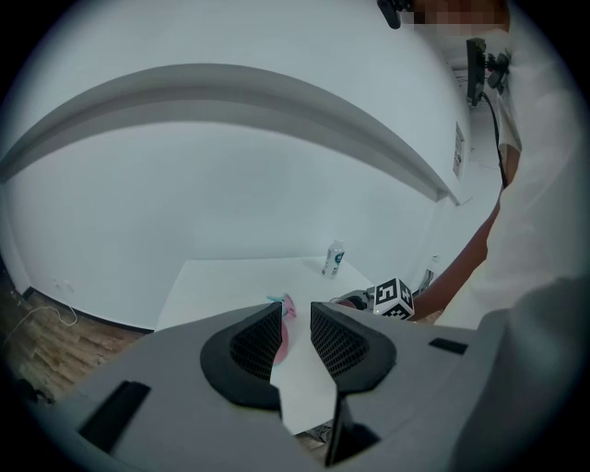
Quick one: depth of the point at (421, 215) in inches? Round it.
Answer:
Approximately 43 inches
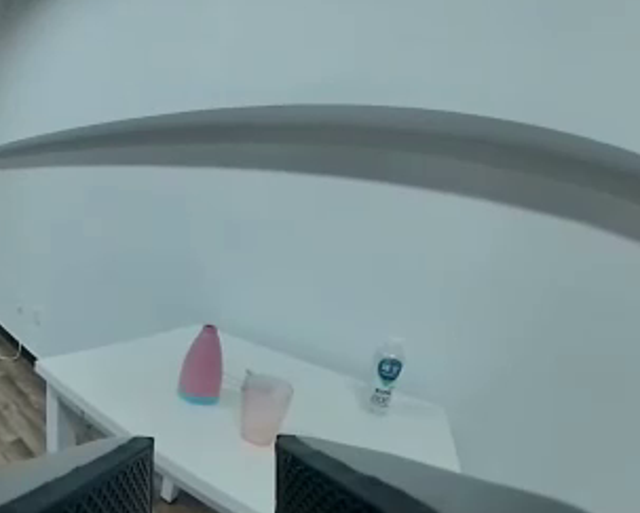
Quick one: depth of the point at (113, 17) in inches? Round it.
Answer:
Approximately 48 inches
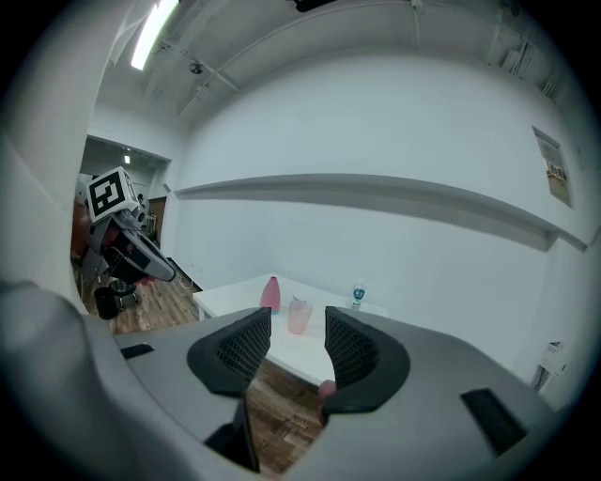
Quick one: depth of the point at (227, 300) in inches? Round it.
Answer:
Approximately 22 inches
